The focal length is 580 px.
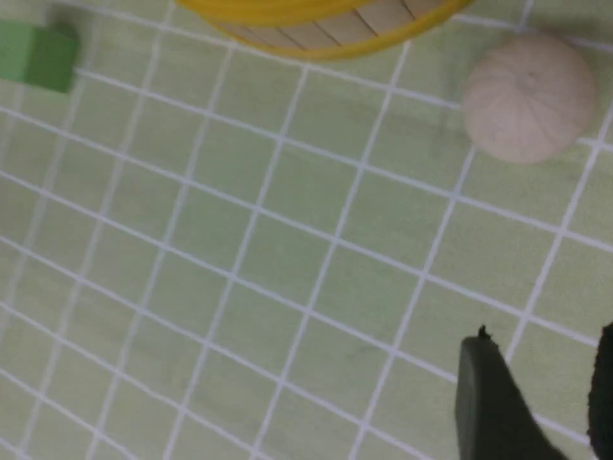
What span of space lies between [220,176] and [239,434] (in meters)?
0.141

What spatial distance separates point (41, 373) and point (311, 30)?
27.1 cm

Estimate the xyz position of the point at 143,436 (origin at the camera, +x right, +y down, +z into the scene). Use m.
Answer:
(-0.094, 0.119, 0.336)

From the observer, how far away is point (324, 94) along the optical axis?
11.80 inches

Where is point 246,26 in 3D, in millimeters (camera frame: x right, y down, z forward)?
(-26, -88, 253)

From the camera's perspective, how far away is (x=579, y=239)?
0.823ft

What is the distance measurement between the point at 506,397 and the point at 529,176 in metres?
0.192

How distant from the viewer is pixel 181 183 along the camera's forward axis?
0.333 m

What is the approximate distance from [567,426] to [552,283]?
0.062m

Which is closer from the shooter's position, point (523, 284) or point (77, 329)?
point (523, 284)

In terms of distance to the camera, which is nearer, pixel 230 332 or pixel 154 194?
pixel 230 332

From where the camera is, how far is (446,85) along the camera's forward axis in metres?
0.276

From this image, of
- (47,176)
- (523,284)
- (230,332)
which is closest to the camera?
(523,284)

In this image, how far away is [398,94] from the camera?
0.935 ft

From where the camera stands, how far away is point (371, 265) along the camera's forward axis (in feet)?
0.941

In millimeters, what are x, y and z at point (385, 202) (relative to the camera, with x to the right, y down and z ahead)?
(39, -13, 285)

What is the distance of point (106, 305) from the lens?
1.151 ft

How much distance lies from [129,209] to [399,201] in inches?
6.43

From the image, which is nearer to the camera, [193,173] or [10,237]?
[193,173]

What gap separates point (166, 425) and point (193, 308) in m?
0.069

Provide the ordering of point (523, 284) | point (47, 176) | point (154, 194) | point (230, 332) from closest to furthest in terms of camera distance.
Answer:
point (523, 284)
point (230, 332)
point (154, 194)
point (47, 176)

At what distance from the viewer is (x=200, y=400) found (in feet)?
1.058

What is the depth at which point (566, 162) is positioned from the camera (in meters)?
0.254
